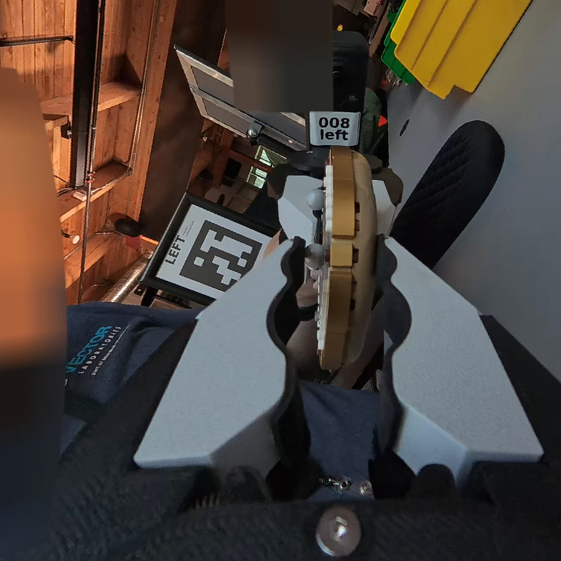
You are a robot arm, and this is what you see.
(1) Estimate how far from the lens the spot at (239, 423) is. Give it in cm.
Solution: I'd estimate 7.1cm.
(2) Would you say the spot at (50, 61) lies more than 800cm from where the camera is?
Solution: no
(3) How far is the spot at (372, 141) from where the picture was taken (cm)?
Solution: That's 104.5cm.
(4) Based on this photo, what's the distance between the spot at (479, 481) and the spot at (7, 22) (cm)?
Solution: The distance is about 454.2cm.
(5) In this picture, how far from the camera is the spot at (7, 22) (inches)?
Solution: It's 134.9in away.
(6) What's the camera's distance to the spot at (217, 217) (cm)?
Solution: Its depth is about 97.4cm.
